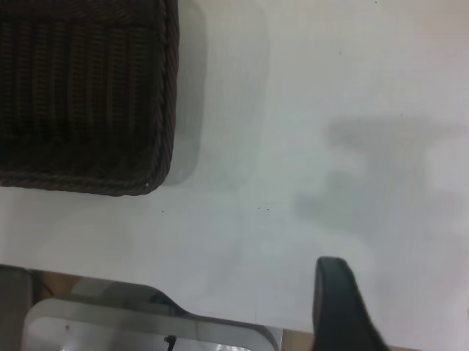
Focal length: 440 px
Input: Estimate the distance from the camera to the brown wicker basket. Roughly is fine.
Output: 0.48 m
